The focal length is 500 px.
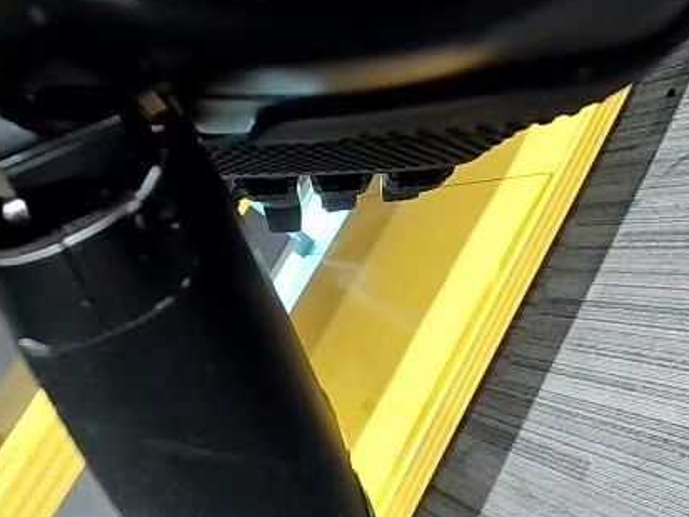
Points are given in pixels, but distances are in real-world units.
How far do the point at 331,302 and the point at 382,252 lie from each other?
0.417 ft

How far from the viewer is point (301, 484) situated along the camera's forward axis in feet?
0.26

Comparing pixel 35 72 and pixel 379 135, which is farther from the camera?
pixel 379 135

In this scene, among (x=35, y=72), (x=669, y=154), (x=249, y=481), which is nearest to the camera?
(x=35, y=72)

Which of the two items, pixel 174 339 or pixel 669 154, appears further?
pixel 669 154

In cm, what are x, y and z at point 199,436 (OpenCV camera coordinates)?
(-2.1, 2.6, 6.9)

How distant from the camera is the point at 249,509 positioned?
0.245ft

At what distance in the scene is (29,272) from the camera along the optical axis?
5.8 cm

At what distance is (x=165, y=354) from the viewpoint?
0.07 metres

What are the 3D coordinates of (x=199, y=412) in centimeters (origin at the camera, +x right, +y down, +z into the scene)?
(-2.1, 2.2, 6.9)

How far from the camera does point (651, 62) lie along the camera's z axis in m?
0.07

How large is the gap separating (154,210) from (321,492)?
0.174 feet

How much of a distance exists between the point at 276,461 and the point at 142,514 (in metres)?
0.02

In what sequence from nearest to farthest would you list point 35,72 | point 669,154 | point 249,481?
point 35,72, point 249,481, point 669,154

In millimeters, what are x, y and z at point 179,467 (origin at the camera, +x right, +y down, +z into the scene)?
(-24, 31, 70)

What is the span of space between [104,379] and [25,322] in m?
0.01

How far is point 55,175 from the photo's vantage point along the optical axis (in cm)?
5.7

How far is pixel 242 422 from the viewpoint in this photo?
0.07 metres

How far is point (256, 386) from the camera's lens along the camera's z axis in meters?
0.07

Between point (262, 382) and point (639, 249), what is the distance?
813 mm

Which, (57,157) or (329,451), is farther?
(329,451)

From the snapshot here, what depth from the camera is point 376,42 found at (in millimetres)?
57
